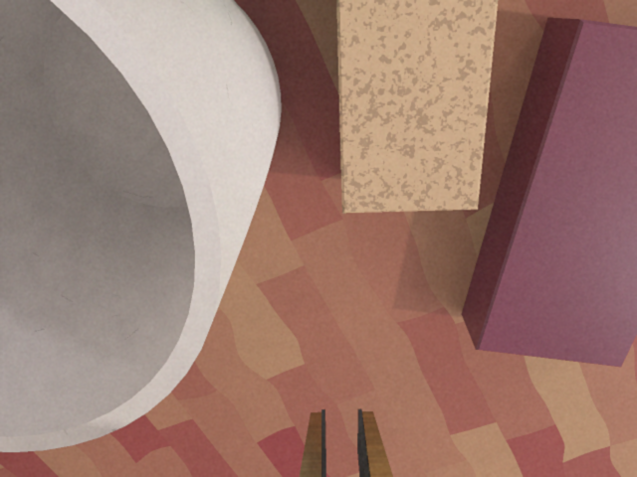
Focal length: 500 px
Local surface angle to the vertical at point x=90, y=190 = 3 deg
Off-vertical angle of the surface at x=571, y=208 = 90 deg
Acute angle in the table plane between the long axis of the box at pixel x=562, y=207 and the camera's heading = 3 deg
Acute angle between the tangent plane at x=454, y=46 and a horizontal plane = 0 deg
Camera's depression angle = 65 deg
